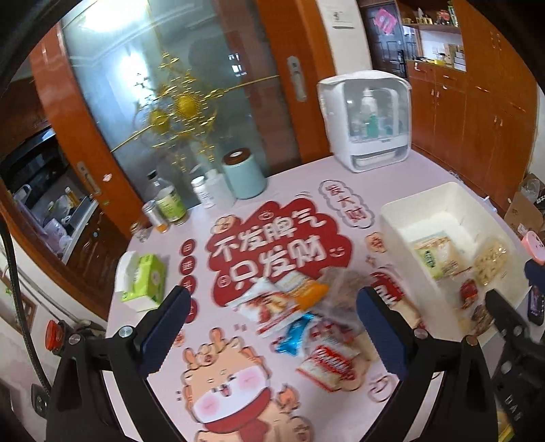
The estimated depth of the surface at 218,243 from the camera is 54.0 cm.
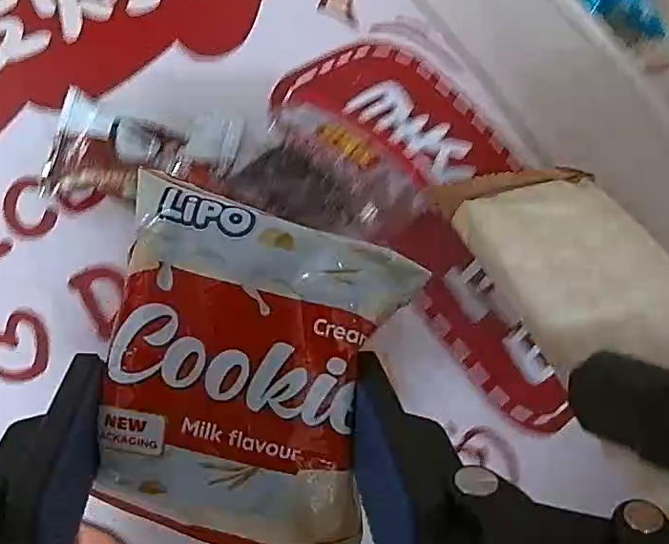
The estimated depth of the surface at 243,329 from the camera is 11.3 cm.
